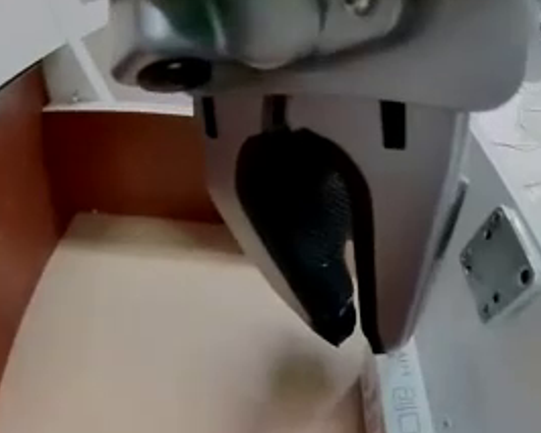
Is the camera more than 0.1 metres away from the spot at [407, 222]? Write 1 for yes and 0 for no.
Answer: 0
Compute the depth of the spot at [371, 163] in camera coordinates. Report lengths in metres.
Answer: ~0.085 metres.
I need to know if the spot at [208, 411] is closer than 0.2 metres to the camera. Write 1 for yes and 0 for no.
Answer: 1
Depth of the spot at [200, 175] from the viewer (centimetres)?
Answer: ~23.2 centimetres.
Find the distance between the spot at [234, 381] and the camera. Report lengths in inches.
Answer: ~6.4 inches.
